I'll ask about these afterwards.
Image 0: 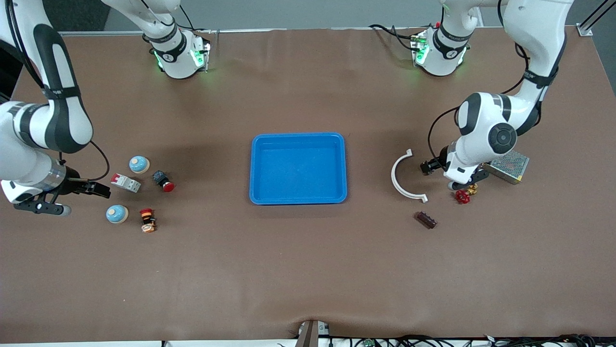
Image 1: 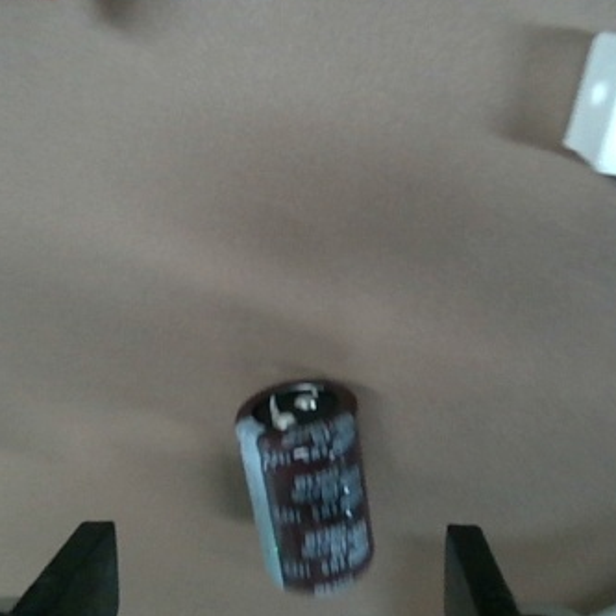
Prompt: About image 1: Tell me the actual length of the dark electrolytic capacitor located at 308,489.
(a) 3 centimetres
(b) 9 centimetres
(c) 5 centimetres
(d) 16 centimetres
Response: c

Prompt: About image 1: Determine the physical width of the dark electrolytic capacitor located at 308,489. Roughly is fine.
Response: 3 centimetres

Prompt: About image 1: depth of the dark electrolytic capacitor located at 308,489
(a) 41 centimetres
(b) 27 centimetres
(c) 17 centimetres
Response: c

